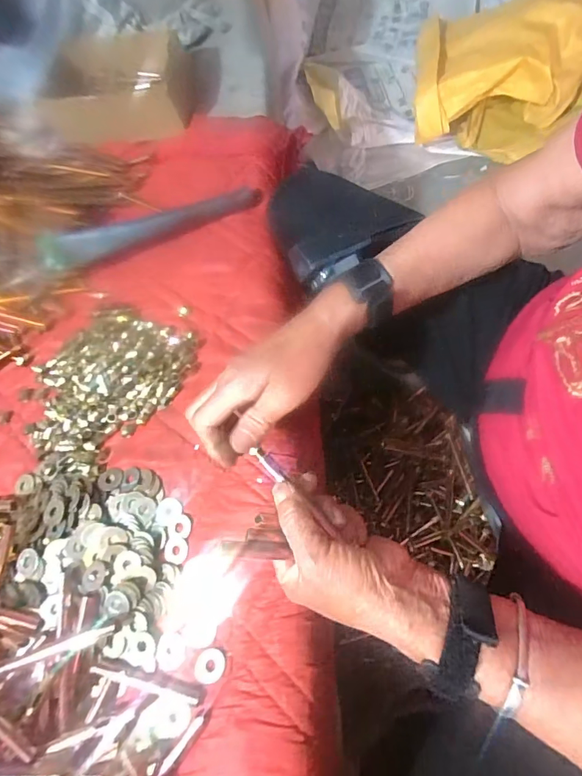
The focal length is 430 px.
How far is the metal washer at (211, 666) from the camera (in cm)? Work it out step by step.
Opposite edges: (210, 647), (209, 685)
Physical size ≈ 3.0 cm
Size in pixels = √((210 - 209)² + (685 - 647)²) = 38 px
Depth = focal length · physical size / size in pixels = 430 · 3.0 / 38 = 33.9 cm
